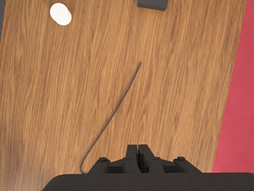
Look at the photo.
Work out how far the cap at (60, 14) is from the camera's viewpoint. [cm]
39.0
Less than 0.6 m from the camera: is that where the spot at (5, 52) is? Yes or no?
Yes.
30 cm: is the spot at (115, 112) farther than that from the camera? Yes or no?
Yes.
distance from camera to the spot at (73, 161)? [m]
0.441
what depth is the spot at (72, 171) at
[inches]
17.4
